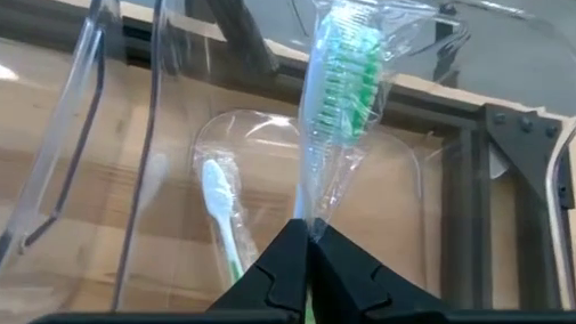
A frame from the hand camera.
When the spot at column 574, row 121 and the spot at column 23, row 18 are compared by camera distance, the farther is the spot at column 574, row 121.
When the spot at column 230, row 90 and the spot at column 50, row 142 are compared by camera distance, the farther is the spot at column 230, row 90.
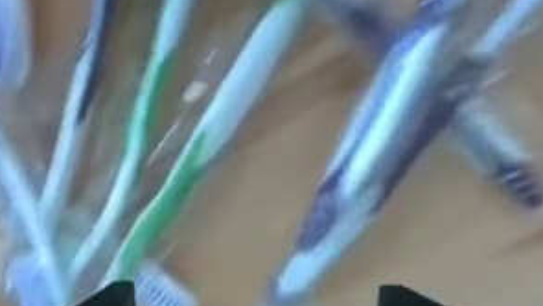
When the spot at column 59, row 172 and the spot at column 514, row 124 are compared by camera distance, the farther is the spot at column 514, row 124.
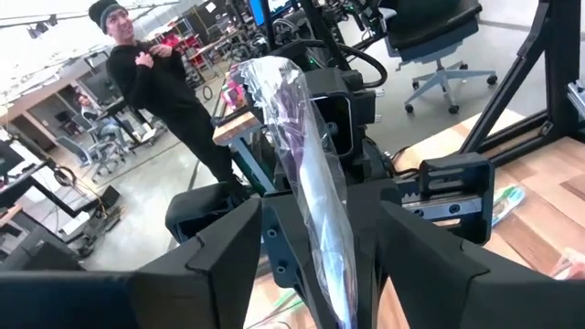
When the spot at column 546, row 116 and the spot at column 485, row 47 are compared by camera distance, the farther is the spot at column 485, row 47.
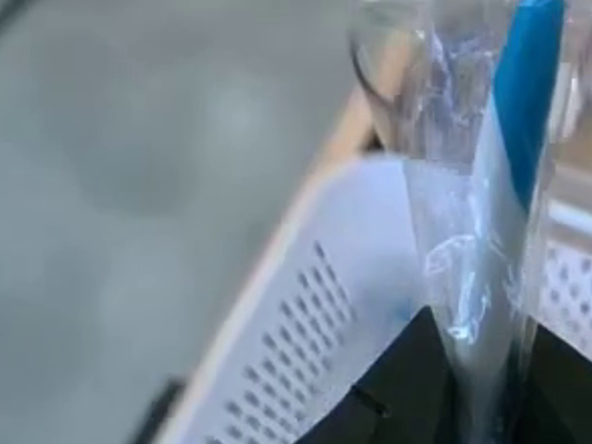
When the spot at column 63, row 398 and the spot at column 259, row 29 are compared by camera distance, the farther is the spot at column 259, row 29.
